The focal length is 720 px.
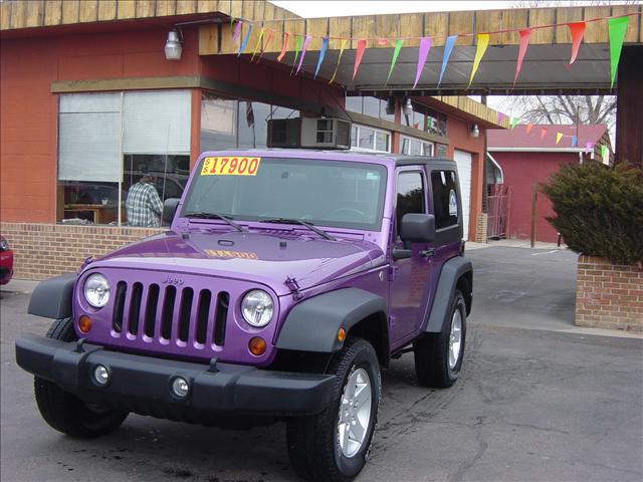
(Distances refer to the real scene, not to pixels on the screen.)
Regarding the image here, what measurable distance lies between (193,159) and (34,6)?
3579 millimetres

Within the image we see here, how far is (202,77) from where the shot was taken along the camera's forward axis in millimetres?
11289

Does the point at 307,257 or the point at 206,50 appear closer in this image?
the point at 307,257

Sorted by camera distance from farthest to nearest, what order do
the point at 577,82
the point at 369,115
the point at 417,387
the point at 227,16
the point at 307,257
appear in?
the point at 369,115, the point at 577,82, the point at 227,16, the point at 417,387, the point at 307,257

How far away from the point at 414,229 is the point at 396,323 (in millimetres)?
701

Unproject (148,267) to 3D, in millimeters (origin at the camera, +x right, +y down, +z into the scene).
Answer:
(-937, 144, 3889)

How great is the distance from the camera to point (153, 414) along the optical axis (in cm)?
377

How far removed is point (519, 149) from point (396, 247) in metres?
24.3

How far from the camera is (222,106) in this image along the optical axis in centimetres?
1198

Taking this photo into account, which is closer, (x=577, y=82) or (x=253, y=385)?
(x=253, y=385)

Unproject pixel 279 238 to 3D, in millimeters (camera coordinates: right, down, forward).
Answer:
(-271, -16, 4672)

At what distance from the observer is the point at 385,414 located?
17.9ft

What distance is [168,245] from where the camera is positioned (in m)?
4.46

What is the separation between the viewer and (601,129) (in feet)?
95.9

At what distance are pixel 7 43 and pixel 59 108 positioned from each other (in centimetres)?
161

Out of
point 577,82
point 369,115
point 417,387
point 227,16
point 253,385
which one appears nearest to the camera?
point 253,385

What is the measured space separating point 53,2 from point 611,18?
8.27 meters

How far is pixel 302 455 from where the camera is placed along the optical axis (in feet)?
12.4

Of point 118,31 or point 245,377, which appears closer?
point 245,377

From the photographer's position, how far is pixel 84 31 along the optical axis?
1181cm

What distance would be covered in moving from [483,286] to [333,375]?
9490 millimetres

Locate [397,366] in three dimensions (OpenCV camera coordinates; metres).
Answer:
(0.74, 1.22, 7.02)

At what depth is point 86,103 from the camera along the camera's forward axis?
12195mm
